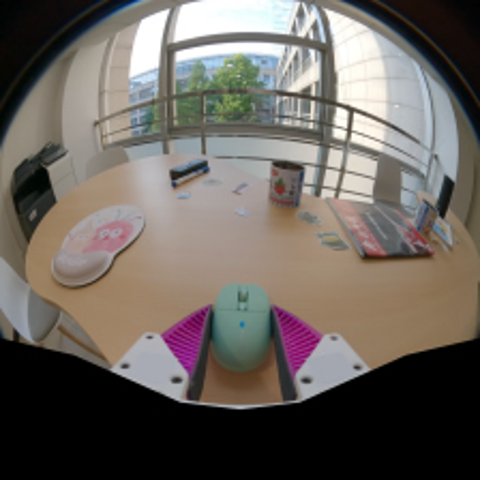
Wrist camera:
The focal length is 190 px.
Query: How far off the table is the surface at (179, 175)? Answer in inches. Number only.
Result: 0.9
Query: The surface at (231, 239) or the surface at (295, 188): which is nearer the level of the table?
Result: surface at (231, 239)
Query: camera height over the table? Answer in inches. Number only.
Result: 7.5
